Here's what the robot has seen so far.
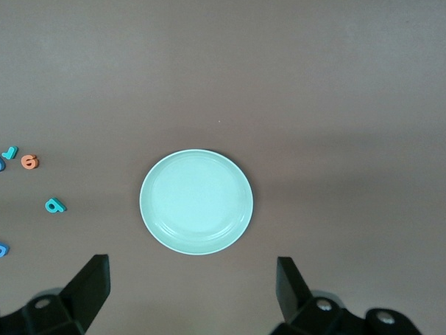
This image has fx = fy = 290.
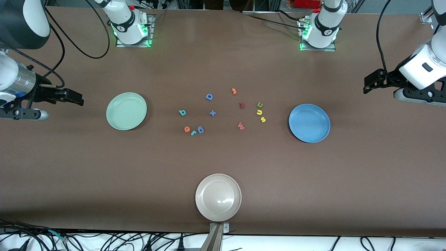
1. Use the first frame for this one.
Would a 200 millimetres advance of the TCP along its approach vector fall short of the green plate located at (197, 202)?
Yes
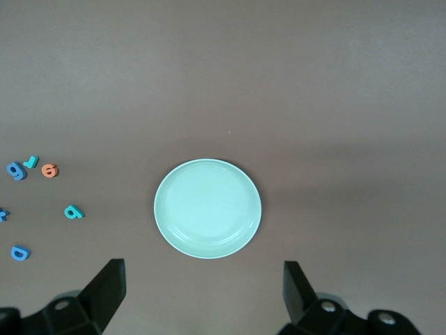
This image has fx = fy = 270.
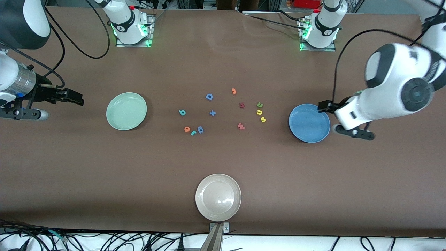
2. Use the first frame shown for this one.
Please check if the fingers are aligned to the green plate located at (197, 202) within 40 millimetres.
No
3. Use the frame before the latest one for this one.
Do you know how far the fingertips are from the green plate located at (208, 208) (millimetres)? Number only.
356
